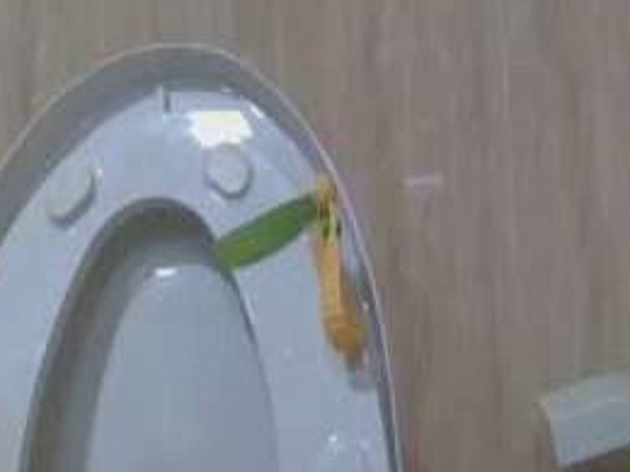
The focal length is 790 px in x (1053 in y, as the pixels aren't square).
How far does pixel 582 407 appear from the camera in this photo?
0.743 m

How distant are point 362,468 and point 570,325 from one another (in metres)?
0.429

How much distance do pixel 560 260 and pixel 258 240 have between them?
421 millimetres

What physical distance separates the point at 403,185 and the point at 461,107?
94 millimetres

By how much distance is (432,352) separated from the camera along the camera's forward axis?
0.894 metres

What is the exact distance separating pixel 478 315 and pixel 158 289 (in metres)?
0.393

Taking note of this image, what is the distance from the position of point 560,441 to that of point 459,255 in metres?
0.219

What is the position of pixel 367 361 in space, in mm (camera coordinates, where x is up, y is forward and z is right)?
(-67, 554, 38)

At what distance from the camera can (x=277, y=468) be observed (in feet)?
2.019

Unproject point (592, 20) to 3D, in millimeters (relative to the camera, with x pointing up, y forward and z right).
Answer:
(182, 876, 314)

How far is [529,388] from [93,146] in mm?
511

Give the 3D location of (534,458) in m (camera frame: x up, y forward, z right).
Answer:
(-0.191, 0.872, 0.251)

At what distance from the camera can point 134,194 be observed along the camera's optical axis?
651 mm

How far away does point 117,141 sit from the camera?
0.678 meters

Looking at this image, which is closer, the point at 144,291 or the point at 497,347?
the point at 144,291

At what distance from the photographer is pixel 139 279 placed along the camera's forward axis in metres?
0.664

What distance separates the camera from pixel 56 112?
2.284ft

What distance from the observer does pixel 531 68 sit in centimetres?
88.7

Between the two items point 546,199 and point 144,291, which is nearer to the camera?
point 144,291

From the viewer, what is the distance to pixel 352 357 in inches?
21.85
